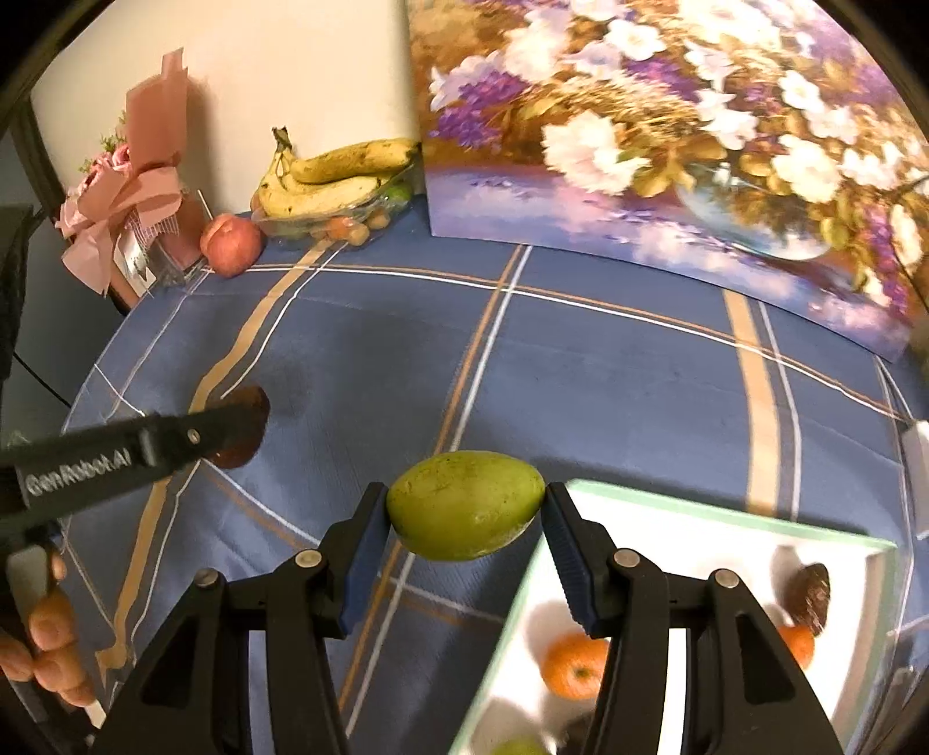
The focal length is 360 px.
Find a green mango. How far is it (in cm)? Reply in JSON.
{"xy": [459, 504], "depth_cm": 10.0}
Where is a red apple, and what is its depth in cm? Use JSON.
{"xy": [230, 242], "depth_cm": 32.9}
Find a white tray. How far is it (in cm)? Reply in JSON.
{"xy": [688, 538], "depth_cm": 15.8}
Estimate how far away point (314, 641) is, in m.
0.050
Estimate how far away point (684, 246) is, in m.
0.243
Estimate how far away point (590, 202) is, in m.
0.252
